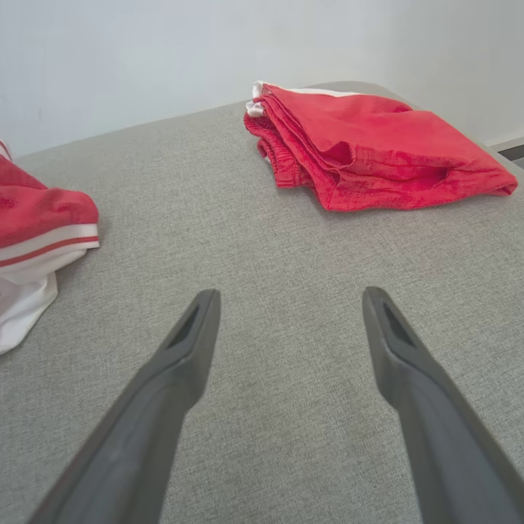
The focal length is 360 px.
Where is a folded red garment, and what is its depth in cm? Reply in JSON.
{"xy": [376, 153], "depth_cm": 24.0}
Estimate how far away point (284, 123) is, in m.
0.268
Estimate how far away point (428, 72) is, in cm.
66.9
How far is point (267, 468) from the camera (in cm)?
16.4
